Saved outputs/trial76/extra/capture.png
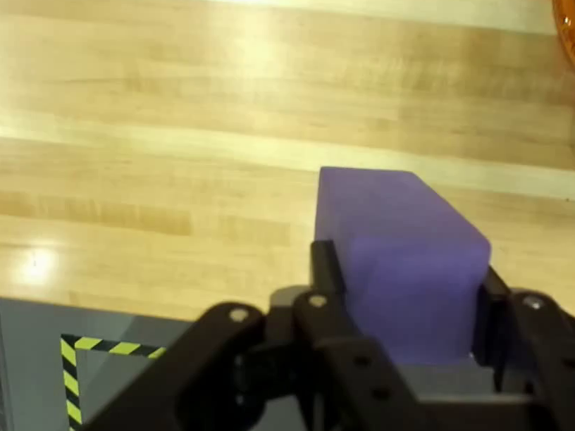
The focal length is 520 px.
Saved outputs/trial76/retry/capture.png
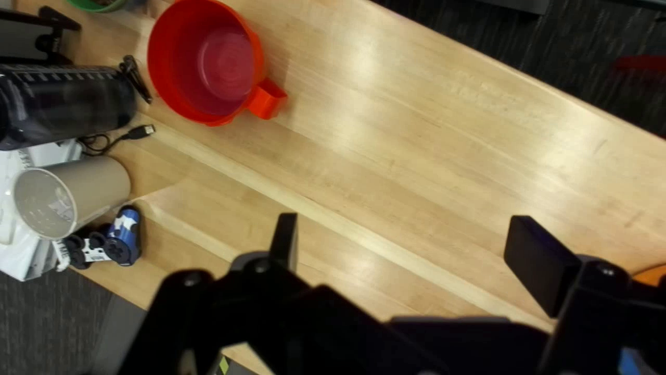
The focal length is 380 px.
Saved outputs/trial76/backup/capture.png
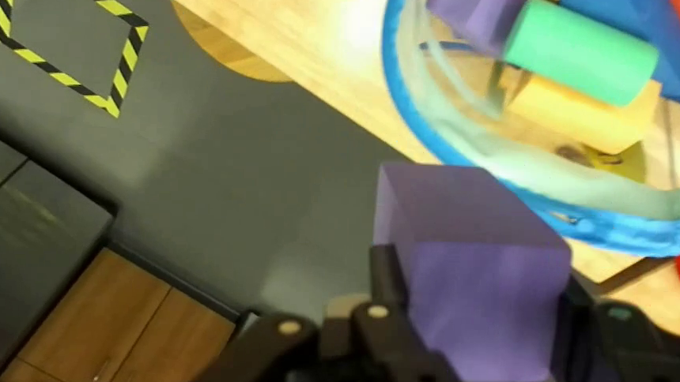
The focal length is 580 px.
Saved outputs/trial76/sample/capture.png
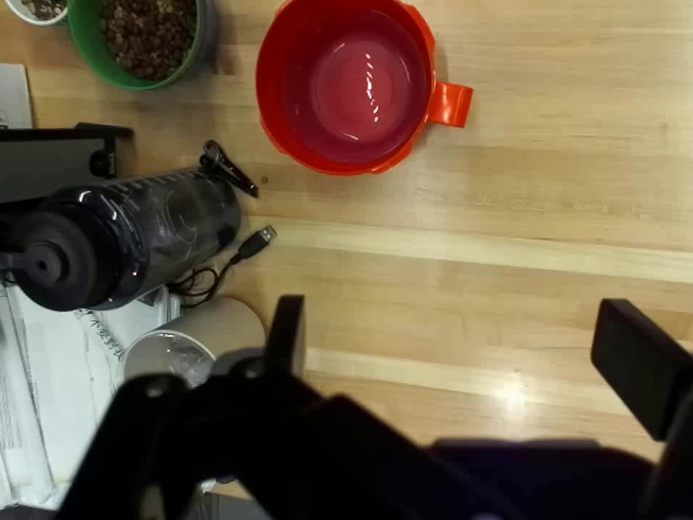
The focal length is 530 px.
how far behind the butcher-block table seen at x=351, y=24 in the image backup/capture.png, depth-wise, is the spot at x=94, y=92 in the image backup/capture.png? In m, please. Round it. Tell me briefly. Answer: 1.58 m more distance.
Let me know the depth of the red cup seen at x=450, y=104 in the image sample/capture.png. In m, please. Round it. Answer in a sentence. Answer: It's about 0.39 m away.
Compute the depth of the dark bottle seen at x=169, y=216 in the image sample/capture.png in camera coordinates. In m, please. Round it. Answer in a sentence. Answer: The dark bottle seen at x=169, y=216 in the image sample/capture.png sits about 0.41 m away.
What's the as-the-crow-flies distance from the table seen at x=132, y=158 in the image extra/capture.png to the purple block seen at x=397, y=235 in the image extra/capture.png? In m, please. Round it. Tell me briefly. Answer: Approximately 0.38 m.
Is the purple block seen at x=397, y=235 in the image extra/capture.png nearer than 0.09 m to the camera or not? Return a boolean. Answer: false
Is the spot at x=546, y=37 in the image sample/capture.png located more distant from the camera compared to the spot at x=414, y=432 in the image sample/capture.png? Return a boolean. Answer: false
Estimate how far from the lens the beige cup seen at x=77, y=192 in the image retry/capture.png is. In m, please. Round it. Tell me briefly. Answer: Estimated at 0.50 m.
